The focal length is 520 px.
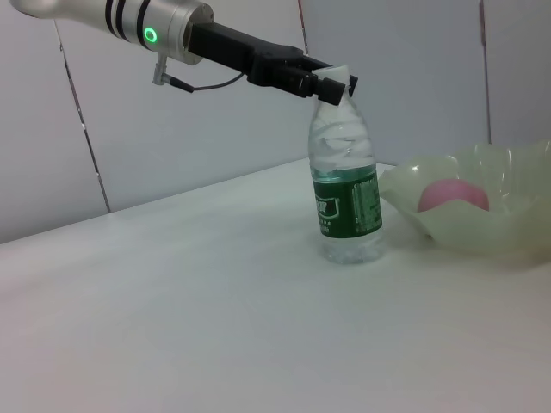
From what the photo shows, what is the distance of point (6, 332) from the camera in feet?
1.57

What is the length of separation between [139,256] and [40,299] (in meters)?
0.12

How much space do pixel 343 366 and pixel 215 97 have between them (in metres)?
0.64

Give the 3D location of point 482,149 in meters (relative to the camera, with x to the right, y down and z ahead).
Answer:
(0.228, -0.066, 0.594)

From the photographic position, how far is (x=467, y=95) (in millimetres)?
650

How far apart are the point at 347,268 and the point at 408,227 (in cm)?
11.0

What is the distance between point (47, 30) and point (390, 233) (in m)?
0.57

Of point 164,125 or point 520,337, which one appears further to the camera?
point 164,125

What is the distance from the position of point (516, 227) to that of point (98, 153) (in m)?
0.64

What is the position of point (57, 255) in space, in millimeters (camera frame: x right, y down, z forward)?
(-286, 62, 673)

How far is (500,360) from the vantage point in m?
0.32

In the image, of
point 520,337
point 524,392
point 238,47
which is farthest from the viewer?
point 238,47

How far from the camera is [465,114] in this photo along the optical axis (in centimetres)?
66.1

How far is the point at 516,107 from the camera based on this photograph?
592 mm

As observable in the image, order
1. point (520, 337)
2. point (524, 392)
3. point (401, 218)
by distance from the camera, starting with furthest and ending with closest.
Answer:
point (401, 218)
point (520, 337)
point (524, 392)

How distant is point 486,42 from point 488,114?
84 millimetres

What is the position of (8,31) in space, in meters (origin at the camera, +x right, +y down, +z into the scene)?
(-0.383, -0.248, 0.738)

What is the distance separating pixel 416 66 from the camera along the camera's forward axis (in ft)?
2.33

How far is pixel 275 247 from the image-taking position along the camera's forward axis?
56.6 centimetres

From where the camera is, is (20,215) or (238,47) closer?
(238,47)

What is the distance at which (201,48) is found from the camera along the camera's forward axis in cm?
47.9

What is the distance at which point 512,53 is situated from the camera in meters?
0.58

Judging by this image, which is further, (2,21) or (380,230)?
(2,21)
